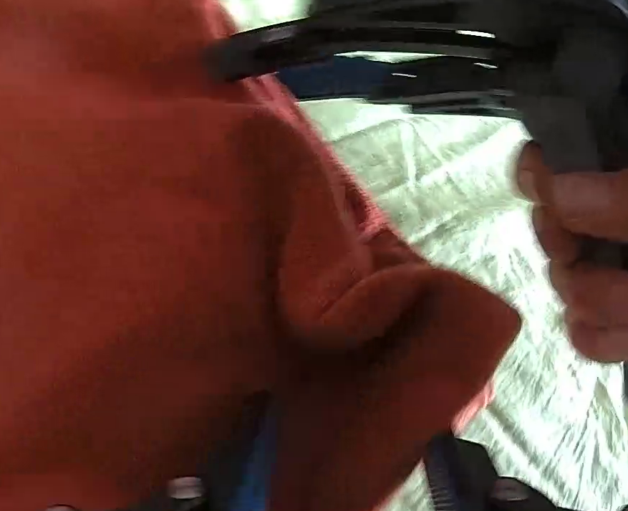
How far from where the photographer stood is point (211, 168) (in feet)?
0.465

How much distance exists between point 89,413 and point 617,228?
0.148m

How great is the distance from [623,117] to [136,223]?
14.1cm

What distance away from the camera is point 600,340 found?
4.22 inches

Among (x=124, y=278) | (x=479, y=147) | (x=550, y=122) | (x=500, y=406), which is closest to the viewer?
(x=550, y=122)

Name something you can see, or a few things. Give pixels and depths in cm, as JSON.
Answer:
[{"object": "orange-red knit garment", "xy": [34, 239], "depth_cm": 11.6}, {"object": "green sheet", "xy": [465, 183], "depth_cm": 23.6}]

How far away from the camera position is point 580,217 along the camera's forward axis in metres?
0.095

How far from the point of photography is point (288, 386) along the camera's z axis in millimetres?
131

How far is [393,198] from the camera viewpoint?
0.213m

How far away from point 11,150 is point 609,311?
19.0cm

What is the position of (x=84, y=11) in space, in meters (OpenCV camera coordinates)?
(-0.100, -0.106, 0.150)

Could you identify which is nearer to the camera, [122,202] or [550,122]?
[550,122]

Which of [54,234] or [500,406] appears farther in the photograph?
[500,406]

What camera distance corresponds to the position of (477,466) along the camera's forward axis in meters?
0.082

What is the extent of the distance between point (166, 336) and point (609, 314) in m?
0.126

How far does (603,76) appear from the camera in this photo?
0.087m

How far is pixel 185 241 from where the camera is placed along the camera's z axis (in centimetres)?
13.1

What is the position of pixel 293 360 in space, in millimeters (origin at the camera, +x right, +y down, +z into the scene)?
(-6, 32, 134)
